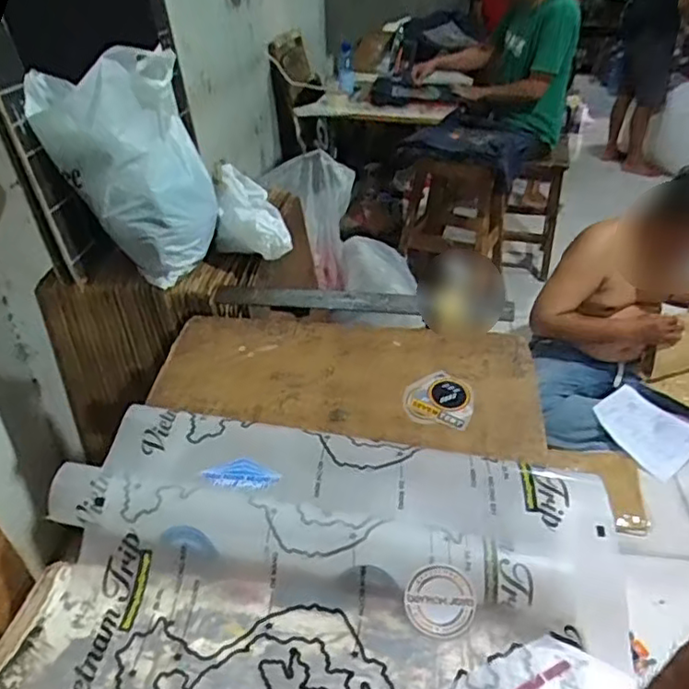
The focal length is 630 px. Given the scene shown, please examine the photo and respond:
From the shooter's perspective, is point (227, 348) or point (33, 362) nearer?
point (227, 348)

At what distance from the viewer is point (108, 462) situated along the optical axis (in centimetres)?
78.0

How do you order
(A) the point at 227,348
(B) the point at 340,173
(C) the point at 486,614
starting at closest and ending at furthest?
(C) the point at 486,614
(A) the point at 227,348
(B) the point at 340,173

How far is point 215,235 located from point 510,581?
35.53 inches

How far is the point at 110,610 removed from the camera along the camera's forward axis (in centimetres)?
68.2

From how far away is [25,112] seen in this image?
1.094 m

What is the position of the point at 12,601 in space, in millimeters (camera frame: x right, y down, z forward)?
(-415, 321, 790)

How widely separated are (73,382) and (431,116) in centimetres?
171.2

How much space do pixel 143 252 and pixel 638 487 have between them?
1.464 m

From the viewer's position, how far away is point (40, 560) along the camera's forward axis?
1522 millimetres

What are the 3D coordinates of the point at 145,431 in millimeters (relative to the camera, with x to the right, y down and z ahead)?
(-255, 112, 812)

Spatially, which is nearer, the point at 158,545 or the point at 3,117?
the point at 158,545

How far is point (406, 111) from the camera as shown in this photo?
2.414m

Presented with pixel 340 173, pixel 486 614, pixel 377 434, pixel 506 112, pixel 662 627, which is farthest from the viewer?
pixel 506 112

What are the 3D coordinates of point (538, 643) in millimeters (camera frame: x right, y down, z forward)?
(199, 306, 648)

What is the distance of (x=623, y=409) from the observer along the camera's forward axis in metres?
1.968

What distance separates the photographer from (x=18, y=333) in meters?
1.460

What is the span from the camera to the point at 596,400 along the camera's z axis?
1999mm

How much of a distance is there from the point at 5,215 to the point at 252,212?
523 millimetres

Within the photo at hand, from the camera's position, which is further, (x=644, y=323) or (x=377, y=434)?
(x=644, y=323)

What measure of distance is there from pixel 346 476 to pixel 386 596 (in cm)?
14.1

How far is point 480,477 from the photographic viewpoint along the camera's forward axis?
29.66 inches

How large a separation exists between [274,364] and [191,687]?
0.466 m
